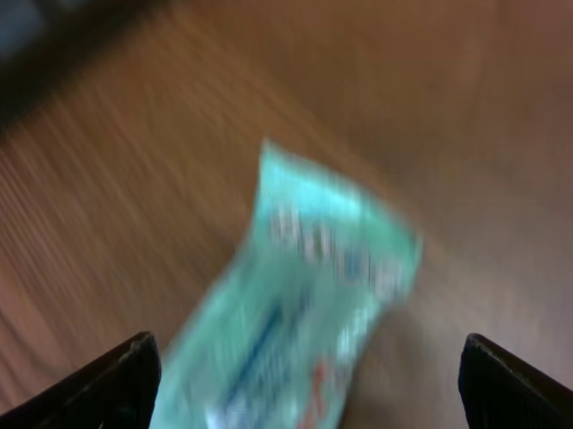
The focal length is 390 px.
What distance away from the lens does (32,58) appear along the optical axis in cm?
19.7

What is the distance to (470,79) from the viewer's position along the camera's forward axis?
0.19m

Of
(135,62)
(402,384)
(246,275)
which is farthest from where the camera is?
(135,62)

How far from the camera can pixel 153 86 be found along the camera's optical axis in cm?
21.8

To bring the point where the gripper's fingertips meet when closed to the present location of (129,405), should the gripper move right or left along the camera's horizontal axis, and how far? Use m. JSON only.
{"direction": "left", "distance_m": 0.038}

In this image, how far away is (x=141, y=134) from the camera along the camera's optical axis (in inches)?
8.30

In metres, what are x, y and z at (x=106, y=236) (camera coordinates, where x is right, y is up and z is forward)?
(-0.089, -0.011, 0.198)

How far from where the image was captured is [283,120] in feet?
0.65

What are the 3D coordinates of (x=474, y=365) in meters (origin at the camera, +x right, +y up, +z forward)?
(0.042, -0.034, 0.084)

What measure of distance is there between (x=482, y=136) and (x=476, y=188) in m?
0.03

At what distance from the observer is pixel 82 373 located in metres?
0.07

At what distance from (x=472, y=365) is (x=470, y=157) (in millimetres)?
119

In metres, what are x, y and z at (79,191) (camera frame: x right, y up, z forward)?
(-0.108, 0.012, 0.207)

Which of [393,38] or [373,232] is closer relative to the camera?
[373,232]

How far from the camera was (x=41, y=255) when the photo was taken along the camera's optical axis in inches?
7.91

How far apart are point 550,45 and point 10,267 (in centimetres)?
29.5

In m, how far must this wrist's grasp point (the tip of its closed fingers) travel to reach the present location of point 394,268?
0.09

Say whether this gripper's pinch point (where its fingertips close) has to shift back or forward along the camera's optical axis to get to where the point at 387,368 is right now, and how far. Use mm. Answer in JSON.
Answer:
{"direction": "forward", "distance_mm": 64}

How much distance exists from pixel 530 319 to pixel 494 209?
0.05 metres

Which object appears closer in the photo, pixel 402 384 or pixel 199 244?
pixel 402 384

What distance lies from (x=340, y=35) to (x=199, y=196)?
4.52 inches

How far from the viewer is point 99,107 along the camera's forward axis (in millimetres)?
220

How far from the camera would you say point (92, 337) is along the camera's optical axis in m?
0.18

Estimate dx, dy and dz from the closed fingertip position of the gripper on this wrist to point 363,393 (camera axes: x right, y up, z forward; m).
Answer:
(0.027, -0.040, 0.063)

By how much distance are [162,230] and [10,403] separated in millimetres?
103

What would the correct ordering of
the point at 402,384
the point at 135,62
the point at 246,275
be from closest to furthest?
the point at 402,384 < the point at 246,275 < the point at 135,62
